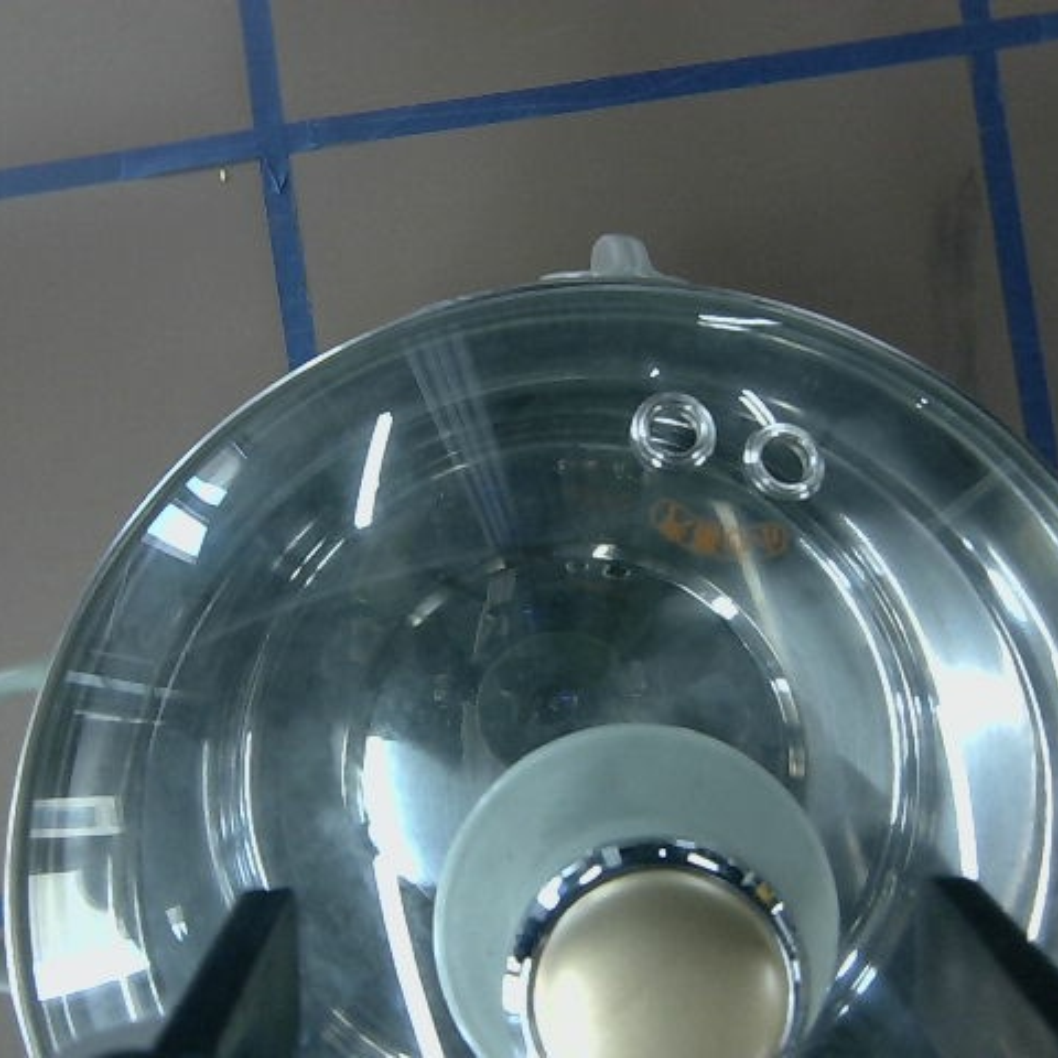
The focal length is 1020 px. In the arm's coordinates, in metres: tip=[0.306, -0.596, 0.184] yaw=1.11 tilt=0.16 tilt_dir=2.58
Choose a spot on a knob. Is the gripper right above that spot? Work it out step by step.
Knob: at (662, 979)
Going straight down, the gripper lands at: (600, 905)
Error right in the picture ≈ 0.006 m
Error up in the picture ≈ -0.004 m
Picture right, in the arm's axes = (cos(yaw), sin(yaw)) = (cos(1.11), sin(1.11)) = (0.445, 0.896)
Picture up, in the arm's axes = (-sin(yaw), cos(yaw)) = (-0.896, 0.445)
Move = error right × picture right + error up × picture up = 0.006 × (0.445, 0.896) + (-0.004) × (-0.896, 0.445) = (0.006, 0.004) m
New position = tip + move = (0.306, -0.596) + (0.006, 0.004) = (0.312, -0.592) m
Length of the move = √(0.006² + 0.004²) = 0.007 m
Lined up (within 0.02 m)? 0.007 < 0.02, so yes
